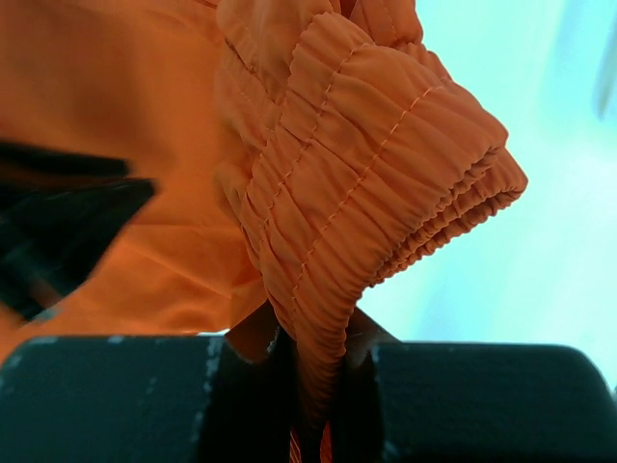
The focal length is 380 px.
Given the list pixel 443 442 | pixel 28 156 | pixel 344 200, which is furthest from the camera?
pixel 28 156

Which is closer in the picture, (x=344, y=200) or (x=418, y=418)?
(x=418, y=418)

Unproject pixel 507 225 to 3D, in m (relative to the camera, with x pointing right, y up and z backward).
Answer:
(0.164, 0.009, -0.332)

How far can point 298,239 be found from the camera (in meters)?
0.097

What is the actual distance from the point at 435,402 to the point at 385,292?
0.315m

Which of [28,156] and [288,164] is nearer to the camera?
[288,164]

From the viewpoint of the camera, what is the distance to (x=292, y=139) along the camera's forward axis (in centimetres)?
10.6

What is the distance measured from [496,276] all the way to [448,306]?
5.1cm

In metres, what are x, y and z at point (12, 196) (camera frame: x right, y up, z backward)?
(-0.116, 0.015, -0.139)

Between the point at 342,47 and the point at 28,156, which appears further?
the point at 28,156

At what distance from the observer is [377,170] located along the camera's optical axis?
9.3 cm

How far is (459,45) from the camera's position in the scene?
0.877 feet

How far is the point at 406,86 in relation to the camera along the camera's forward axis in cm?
9.3

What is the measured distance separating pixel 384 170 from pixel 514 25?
0.823 ft

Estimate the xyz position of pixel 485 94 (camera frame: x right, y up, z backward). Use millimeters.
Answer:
(124, 106, -283)

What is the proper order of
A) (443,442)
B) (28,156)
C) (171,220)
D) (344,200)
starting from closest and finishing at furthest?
(443,442) < (344,200) < (28,156) < (171,220)

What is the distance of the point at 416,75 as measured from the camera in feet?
0.309

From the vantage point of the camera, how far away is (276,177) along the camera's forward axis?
10.4 centimetres

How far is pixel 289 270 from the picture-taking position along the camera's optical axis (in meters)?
0.096

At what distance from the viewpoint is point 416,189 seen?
0.292 ft

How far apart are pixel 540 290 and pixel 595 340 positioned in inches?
3.81

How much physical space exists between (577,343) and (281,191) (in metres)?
0.418
